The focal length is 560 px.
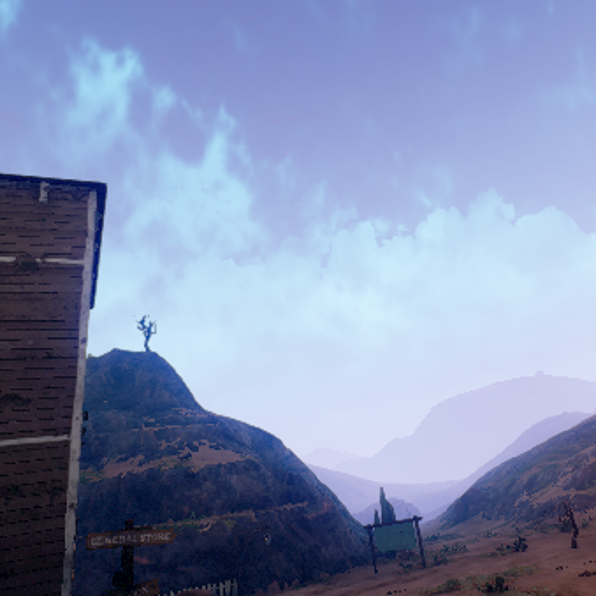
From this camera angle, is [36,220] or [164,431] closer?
[36,220]

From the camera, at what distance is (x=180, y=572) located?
1110 inches

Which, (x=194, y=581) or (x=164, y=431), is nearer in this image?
(x=194, y=581)

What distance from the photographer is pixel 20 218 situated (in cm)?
1409

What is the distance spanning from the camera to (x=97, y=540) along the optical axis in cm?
1216

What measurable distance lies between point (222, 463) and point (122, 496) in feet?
19.0

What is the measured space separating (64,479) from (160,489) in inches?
945

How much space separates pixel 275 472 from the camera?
126ft

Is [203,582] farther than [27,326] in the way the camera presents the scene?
Yes

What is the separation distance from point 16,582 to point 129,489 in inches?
981

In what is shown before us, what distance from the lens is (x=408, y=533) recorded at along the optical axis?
29.3 m

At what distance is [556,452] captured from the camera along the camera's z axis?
197 feet

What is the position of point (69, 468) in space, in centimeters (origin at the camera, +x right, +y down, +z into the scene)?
(-446, 330, 1254)

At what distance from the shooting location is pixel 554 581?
17097mm

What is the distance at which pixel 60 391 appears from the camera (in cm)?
1303

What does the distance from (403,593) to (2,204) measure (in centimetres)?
1768

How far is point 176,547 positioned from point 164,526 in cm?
183

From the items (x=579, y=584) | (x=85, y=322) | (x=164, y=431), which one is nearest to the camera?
(x=85, y=322)

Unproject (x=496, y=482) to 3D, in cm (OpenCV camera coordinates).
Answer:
(2222, 1990, 6247)

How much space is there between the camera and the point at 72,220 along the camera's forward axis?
1447 cm

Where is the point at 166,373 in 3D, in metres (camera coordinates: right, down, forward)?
(-12.34, 6.89, 58.43)

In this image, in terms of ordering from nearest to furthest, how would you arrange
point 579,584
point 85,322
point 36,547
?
point 36,547 → point 85,322 → point 579,584

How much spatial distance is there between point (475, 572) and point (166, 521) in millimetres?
17279
